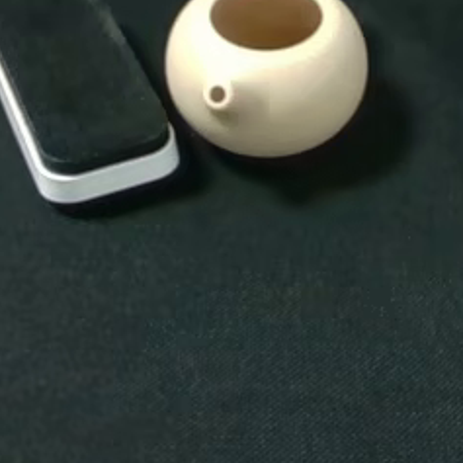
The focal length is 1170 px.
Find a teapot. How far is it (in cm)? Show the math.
Position in the image: (266, 57)
Endpoints: (173, 100), (358, 27)
Size in pixels = √((358 - 173)² + (100 - 27)²) = 199 px
Real size ≈ 8.4 cm
Depth = focal length · real size / size in pixels = 1170 · 8.4 / 199 = 49.4 cm
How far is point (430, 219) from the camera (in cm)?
49.6
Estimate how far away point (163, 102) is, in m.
0.540
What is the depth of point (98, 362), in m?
0.442
